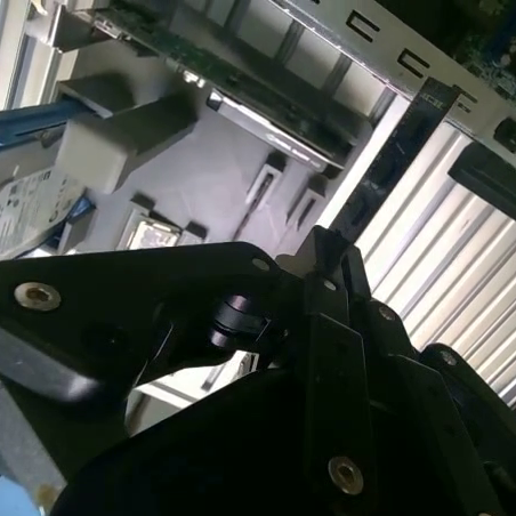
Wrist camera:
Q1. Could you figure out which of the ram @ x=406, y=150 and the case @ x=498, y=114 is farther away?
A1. the case

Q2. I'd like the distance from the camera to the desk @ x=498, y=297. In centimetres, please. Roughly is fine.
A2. about 40 centimetres

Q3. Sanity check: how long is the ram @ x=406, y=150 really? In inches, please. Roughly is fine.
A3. about 2 inches

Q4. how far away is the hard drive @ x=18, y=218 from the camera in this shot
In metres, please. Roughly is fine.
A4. about 0.28 metres

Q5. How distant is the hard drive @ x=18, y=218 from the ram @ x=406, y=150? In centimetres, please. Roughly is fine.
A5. about 25 centimetres

